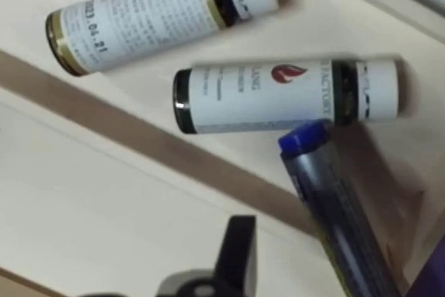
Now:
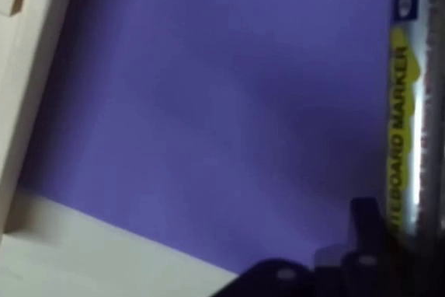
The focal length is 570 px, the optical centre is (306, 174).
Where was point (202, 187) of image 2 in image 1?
out of view
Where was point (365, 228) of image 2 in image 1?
on the gripper
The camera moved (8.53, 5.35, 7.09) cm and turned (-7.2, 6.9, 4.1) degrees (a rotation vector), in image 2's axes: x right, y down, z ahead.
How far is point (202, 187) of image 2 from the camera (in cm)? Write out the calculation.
Match in image 1: out of view, so can't triangulate
Estimated depth ~ 20.6 cm
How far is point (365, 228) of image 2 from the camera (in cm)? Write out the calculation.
Match in image 1: it moves with the camera, so can't triangulate
Estimated depth ~ 14.8 cm
